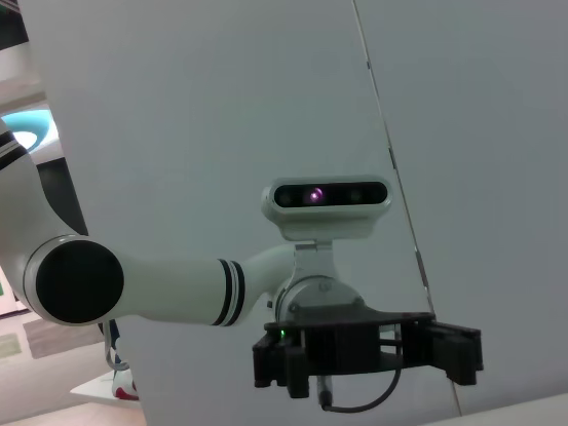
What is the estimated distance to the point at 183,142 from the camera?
0.767m

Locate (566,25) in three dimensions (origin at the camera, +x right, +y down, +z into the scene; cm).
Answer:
(32.4, -21.6, 71.6)

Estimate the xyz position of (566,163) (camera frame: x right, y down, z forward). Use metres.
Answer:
(0.331, -0.058, 0.732)

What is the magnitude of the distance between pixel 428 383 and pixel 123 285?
47.0cm

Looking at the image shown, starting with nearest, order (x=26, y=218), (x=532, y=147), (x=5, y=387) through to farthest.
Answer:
(x=26, y=218), (x=532, y=147), (x=5, y=387)

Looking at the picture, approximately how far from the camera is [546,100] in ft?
2.383

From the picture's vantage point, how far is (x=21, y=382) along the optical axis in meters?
3.480

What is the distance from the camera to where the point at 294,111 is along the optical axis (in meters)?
0.752

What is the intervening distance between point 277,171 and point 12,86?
377.3 centimetres

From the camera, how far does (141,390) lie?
80.1 cm

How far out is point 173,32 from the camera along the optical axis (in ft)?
2.484

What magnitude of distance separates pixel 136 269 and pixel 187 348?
1.203 ft

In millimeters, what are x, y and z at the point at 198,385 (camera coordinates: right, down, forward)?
(-108, 219, 794)

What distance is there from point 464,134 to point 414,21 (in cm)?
14.6

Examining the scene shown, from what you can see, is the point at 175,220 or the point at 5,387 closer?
the point at 175,220

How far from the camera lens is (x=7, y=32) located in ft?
13.134

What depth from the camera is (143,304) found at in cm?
45.5

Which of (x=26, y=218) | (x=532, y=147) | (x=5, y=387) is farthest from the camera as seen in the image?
(x=5, y=387)

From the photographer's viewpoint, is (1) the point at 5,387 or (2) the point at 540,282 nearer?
(2) the point at 540,282

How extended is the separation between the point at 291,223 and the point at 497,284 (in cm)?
41.4

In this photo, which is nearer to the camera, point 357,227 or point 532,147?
point 357,227

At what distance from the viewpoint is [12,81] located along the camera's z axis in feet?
13.210

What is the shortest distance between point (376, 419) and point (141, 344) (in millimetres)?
310
